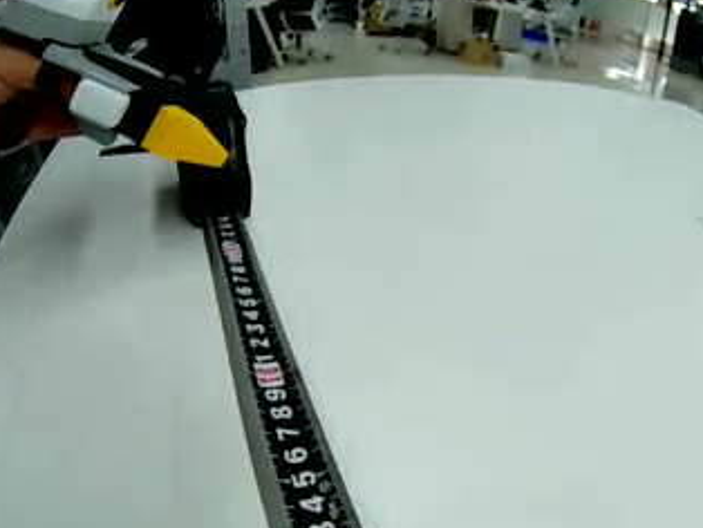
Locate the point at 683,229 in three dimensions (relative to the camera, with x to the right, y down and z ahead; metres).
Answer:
(0.274, -0.042, 0.325)

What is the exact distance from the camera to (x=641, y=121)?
0.59m

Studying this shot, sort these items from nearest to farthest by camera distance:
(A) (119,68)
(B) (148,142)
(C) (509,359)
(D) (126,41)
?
(C) (509,359) < (B) (148,142) < (A) (119,68) < (D) (126,41)

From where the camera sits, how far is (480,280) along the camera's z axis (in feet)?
0.82

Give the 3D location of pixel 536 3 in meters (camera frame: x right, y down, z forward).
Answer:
(1.986, -2.999, 4.434)

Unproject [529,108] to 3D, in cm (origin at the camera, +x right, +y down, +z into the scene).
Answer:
(22.1, -20.5, 55.2)

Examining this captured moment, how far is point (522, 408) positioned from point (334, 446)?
3.16 inches

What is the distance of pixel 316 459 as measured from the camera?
150 mm

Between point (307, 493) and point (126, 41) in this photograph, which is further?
point (126, 41)

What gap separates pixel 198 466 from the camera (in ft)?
0.52

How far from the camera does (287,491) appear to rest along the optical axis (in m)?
0.14

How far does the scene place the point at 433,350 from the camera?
0.21 meters

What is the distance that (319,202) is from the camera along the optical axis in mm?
321

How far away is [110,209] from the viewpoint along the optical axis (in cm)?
33.8

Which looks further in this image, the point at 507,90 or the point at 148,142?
the point at 507,90

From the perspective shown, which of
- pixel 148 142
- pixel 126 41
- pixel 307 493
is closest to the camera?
pixel 307 493

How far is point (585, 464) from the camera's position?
15.9 cm

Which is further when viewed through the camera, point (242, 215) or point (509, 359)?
point (242, 215)

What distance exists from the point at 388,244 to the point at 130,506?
0.20 metres

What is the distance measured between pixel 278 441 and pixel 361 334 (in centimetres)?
7.4

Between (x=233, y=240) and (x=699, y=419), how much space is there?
266mm

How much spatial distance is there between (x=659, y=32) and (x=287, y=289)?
249.38 inches

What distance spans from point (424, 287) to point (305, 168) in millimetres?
168
